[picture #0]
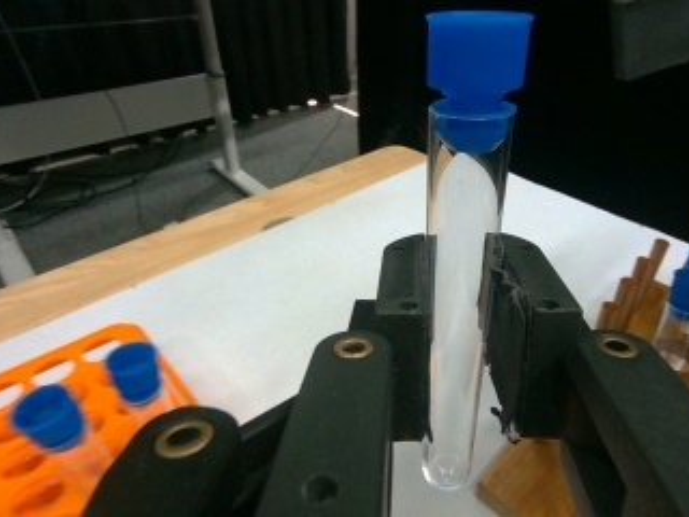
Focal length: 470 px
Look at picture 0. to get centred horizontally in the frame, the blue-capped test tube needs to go left.
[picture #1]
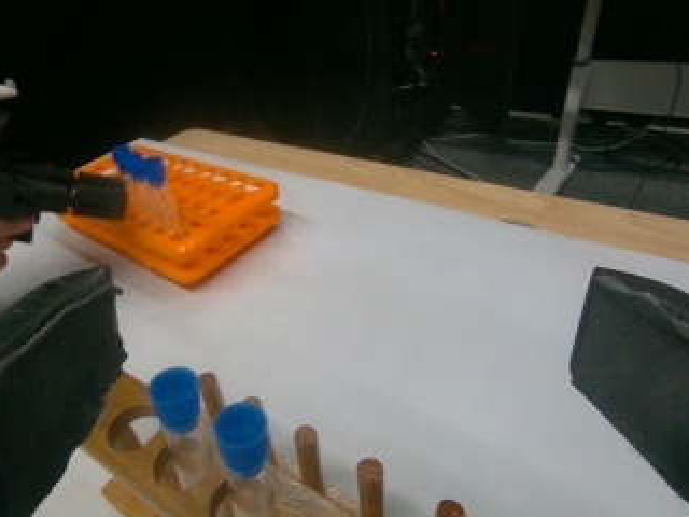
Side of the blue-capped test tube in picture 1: left.
